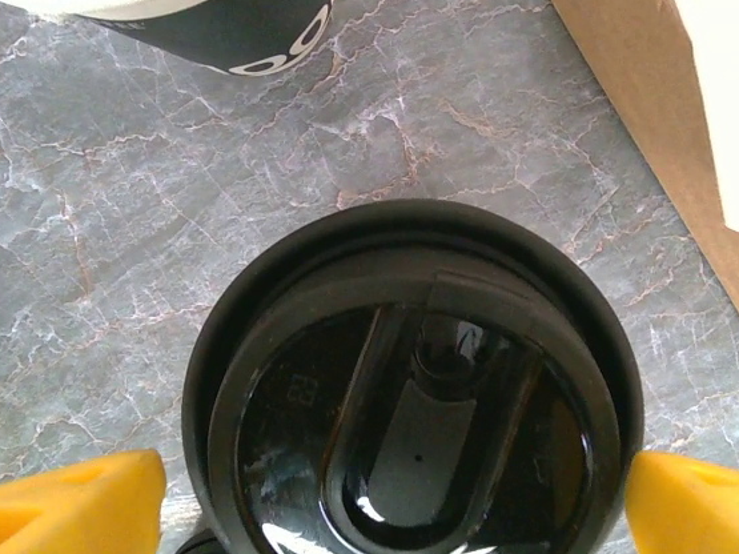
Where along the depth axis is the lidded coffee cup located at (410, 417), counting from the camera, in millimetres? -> 94 millimetres from the camera.
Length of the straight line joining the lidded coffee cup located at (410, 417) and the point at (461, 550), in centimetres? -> Straight line: 3.0 centimetres.
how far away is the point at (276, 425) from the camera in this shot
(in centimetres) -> I'd say 9.7 centimetres.
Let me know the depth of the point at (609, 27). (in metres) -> The camera is 0.162 metres from the point at (609, 27).
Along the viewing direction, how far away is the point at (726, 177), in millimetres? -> It's 113 millimetres away.
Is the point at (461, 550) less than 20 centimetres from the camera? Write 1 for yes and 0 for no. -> 1
